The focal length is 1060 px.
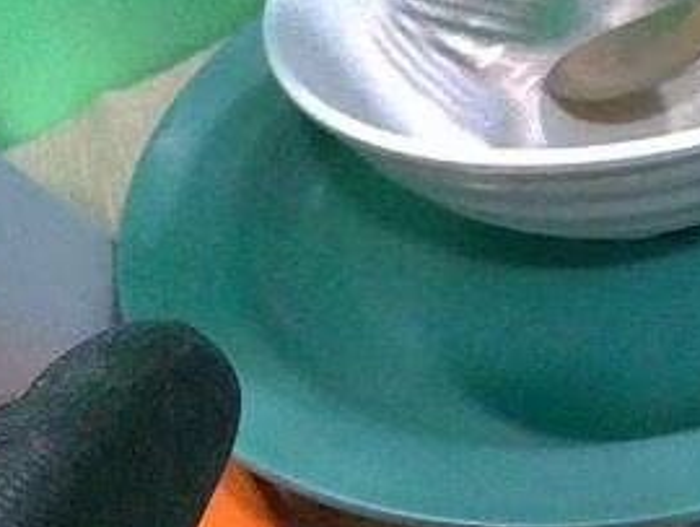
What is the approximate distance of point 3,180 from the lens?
0.758 feet

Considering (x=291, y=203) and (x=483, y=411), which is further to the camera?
(x=291, y=203)

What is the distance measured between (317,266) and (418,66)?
57 millimetres

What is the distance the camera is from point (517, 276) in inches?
9.63

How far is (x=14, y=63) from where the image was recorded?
1.217ft

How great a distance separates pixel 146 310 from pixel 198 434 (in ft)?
0.494

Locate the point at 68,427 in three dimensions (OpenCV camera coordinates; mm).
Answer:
(-19, 11, 75)

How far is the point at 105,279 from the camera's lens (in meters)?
0.253

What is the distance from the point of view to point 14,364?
22.4 cm

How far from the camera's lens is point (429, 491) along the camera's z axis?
183mm

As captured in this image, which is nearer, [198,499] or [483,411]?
[198,499]

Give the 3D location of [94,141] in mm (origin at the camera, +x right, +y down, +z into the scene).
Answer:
(-86, -41, 373)

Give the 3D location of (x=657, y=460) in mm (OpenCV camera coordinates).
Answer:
(51, 33, 169)

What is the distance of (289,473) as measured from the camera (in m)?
0.197

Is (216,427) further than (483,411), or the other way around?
(483,411)

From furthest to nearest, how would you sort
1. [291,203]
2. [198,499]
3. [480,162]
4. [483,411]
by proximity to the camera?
[291,203] → [483,411] → [480,162] → [198,499]

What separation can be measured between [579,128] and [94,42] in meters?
0.190

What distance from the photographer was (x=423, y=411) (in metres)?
0.217

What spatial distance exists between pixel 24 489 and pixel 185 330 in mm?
27

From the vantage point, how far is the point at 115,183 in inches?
13.90

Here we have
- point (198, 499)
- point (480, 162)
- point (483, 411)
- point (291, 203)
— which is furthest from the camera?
point (291, 203)

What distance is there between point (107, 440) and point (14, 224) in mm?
161

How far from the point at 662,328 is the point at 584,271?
25mm
